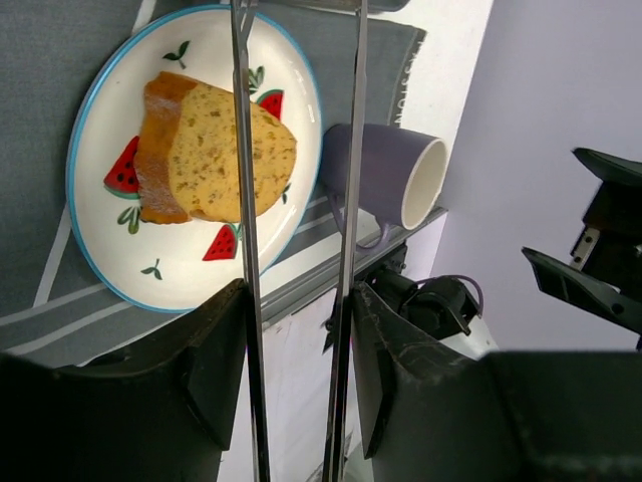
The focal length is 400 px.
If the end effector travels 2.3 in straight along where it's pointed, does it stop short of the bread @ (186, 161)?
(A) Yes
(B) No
A
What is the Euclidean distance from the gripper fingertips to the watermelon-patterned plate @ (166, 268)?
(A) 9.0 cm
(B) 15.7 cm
B
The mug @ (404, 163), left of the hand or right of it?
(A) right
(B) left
A
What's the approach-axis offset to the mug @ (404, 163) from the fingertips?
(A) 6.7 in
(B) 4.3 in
A
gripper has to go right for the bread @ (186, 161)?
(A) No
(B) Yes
A
